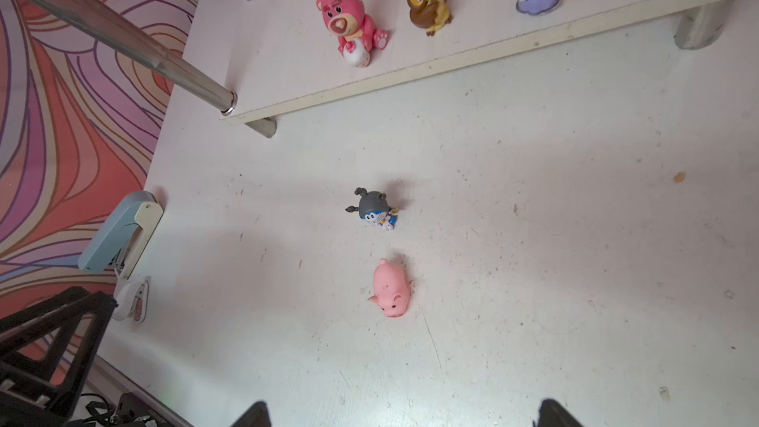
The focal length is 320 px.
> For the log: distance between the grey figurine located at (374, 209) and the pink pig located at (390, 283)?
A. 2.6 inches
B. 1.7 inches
A.
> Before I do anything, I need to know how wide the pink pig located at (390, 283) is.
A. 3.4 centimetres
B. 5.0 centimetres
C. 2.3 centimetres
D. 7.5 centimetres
A.
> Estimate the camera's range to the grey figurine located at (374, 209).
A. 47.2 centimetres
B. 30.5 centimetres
B.
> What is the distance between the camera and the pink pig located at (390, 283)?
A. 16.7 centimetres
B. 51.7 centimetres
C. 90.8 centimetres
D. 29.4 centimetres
D.
